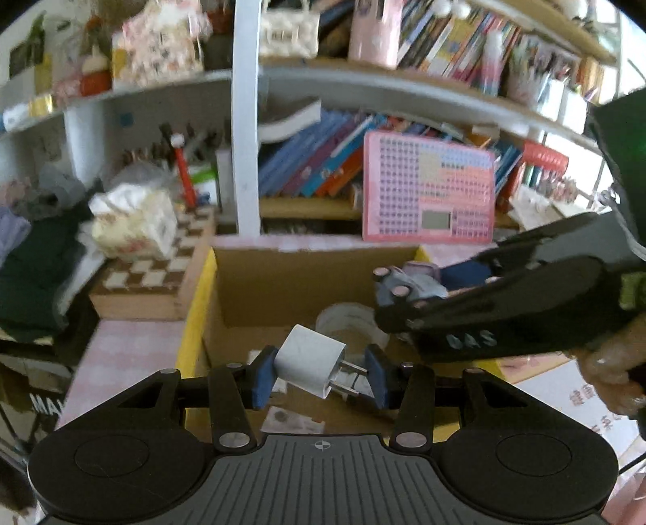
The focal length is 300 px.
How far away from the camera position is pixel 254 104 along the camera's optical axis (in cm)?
42.2

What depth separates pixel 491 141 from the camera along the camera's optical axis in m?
0.603

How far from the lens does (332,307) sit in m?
0.348

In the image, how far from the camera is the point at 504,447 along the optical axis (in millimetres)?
51

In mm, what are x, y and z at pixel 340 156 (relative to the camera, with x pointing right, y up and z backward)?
(33, 248, -580)

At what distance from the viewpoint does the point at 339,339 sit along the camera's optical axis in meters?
0.364

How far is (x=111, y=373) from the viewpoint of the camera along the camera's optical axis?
286mm

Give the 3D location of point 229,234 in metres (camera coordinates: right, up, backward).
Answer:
(-0.194, 0.091, -0.595)

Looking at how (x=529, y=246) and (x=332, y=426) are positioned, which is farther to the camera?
(x=332, y=426)

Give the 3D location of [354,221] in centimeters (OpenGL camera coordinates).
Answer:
(6.4, 12.0, -63.1)

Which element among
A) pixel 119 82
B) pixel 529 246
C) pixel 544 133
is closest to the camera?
pixel 529 246

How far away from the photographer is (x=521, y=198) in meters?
0.645

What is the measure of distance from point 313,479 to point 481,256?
17.2cm

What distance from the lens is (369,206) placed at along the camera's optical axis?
1.818 feet

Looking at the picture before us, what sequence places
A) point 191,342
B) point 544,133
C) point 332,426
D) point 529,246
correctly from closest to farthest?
1. point 529,246
2. point 191,342
3. point 332,426
4. point 544,133

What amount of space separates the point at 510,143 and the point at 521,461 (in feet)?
2.809

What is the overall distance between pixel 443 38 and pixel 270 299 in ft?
1.996

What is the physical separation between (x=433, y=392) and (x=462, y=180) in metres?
0.607

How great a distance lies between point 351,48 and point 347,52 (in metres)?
0.043

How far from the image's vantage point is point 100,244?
350 millimetres

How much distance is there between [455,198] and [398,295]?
49.7 cm

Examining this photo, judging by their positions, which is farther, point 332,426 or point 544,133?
point 544,133
